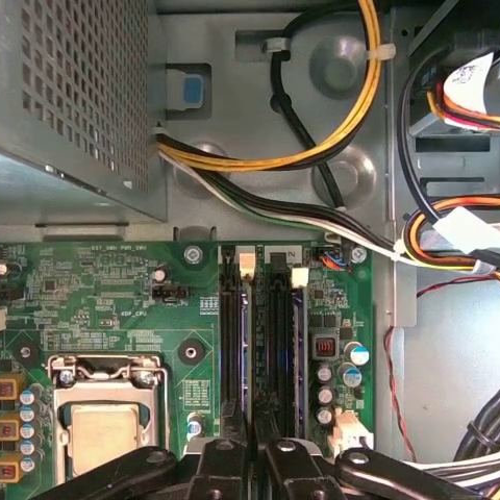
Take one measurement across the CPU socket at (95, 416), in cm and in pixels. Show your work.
Actual size ≈ 5.0 cm
Edge pixels: (54, 420), (168, 411)
Size in the image = √((168 − 54)² + (420 − 411)²) = 114 px
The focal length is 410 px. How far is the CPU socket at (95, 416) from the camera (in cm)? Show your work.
Distance = focal length × actual size / size in the image = 410 × 5.0 / 114 = 18.0 cm
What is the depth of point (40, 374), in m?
0.18
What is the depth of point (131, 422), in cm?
17.9
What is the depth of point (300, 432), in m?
0.17
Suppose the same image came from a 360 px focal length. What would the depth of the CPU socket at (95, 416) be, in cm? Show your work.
Distance = focal length × actual size / size in the image = 360 × 5.0 / 114 = 15.8 cm
